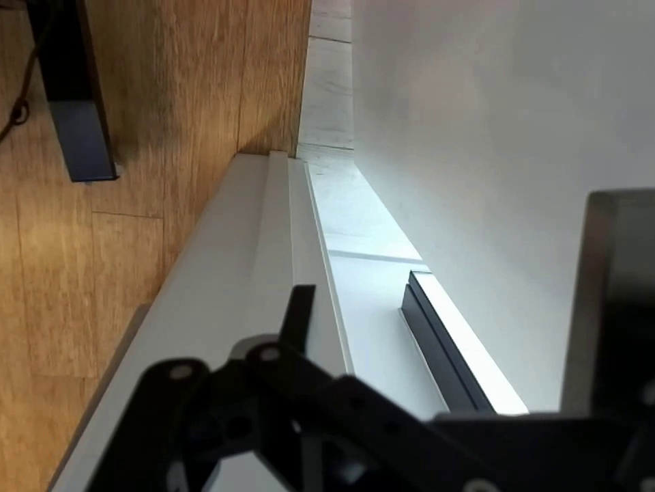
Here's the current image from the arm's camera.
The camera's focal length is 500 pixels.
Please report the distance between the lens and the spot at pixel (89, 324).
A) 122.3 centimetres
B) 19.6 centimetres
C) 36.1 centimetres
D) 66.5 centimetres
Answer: A) 122.3 centimetres
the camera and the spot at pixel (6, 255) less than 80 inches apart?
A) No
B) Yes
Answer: B) Yes
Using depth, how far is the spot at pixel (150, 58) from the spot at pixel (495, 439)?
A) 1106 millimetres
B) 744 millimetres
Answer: A) 1106 millimetres
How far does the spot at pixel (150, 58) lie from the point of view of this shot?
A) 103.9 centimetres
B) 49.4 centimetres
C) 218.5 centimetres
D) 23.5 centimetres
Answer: A) 103.9 centimetres
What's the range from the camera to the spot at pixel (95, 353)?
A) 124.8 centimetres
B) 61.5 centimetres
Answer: A) 124.8 centimetres
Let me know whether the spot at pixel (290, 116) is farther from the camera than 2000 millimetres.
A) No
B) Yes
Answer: A) No
